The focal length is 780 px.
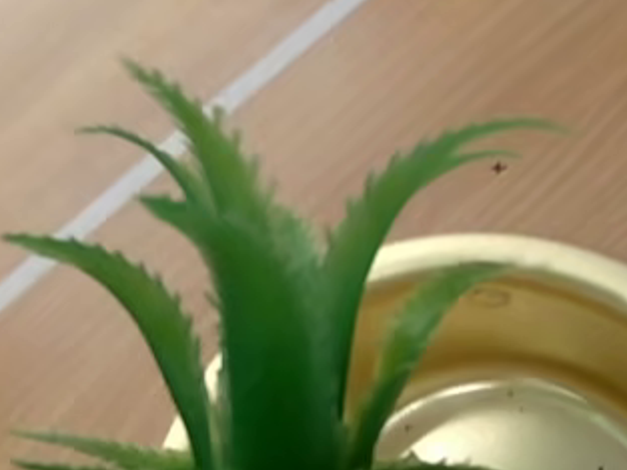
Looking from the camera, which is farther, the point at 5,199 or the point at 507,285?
the point at 5,199

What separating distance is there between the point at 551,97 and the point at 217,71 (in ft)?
0.469

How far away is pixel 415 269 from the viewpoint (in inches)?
7.68

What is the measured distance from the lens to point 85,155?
1.164 ft

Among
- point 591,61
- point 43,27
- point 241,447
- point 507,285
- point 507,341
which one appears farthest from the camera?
point 43,27

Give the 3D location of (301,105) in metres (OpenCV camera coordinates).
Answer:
(-0.005, -0.052, 0.322)

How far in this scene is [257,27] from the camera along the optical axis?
347 millimetres

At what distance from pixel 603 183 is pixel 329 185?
100mm

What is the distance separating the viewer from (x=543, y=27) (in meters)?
0.294

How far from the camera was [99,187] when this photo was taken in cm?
34.4

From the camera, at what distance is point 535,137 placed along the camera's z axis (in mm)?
278

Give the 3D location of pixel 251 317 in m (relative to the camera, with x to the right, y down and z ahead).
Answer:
(-0.008, 0.011, 0.102)

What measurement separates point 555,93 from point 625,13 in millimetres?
38

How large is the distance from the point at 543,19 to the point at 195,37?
0.498 ft

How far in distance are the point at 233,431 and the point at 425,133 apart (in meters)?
0.206

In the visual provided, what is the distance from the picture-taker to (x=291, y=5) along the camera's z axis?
34.5cm

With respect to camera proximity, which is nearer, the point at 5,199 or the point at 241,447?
the point at 241,447

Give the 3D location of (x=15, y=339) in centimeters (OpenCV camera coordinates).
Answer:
(-12.6, 4.4, 32.7)

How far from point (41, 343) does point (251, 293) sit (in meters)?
0.247

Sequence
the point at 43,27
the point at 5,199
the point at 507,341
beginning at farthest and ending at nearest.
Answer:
1. the point at 43,27
2. the point at 5,199
3. the point at 507,341

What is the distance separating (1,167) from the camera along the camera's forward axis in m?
0.371

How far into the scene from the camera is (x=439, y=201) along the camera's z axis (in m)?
0.282
